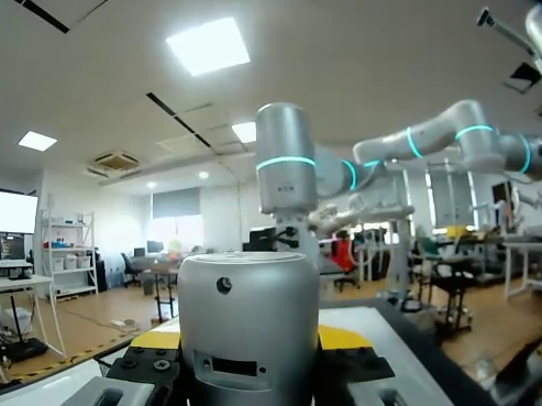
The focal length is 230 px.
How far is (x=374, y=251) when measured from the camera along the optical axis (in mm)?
4421

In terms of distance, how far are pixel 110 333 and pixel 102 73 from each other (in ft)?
9.081

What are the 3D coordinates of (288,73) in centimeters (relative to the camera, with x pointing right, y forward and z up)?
(20.2, 217.0, 136.4)

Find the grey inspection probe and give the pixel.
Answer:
(250, 383)

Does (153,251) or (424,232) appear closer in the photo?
(424,232)

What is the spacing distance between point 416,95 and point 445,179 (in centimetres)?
250.8

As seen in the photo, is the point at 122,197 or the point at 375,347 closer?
the point at 375,347

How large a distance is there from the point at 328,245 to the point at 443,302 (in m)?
2.733

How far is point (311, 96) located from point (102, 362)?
9.660 feet

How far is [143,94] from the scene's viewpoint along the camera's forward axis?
2.103m

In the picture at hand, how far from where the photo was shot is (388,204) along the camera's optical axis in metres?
2.011

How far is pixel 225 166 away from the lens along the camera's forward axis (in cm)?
450.8

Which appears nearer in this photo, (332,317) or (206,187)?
(332,317)

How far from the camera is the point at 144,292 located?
4.020 m

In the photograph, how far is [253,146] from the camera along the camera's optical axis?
4.013 metres

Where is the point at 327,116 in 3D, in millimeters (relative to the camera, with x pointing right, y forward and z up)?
(800, 3086, 1239)

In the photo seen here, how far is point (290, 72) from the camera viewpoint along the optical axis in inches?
84.81

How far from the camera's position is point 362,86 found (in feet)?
7.712
